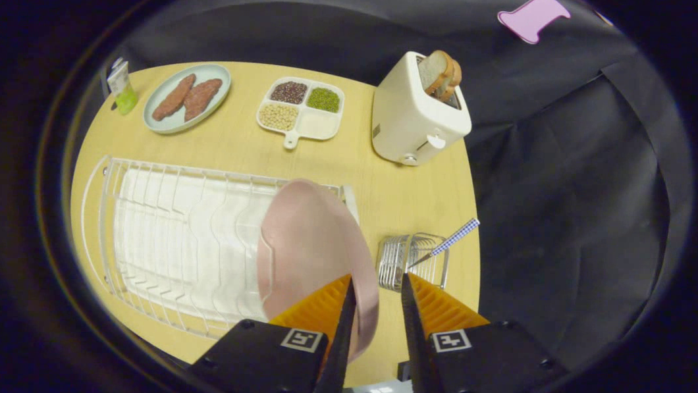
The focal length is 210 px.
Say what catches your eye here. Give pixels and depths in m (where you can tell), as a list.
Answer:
- wire basket [413, 259]
- table [409, 189]: 0.410 m
- spoon [452, 238]: 0.275 m
- white dish rack [172, 242]
- pink plate [311, 249]

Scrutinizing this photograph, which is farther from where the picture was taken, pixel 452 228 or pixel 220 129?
pixel 452 228

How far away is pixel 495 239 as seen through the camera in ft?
2.373

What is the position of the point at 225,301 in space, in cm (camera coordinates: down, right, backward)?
(18.1, -20.0, -24.4)

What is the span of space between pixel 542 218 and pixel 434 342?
81.3 centimetres

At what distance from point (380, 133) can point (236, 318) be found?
430mm

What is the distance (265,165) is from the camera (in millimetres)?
335

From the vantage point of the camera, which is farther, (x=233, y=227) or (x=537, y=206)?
(x=537, y=206)

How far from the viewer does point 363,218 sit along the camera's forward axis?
0.368m

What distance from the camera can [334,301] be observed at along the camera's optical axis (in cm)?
11.1

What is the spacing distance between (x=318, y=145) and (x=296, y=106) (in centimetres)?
10.6

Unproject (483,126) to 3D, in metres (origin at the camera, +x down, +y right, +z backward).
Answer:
(-0.327, 0.525, -0.683)

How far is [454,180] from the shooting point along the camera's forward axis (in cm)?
45.6

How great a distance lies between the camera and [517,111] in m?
0.547

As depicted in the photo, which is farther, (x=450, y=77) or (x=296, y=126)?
(x=296, y=126)

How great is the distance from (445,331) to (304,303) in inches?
3.12

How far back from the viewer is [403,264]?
0.974 ft

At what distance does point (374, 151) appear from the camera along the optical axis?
0.411 meters
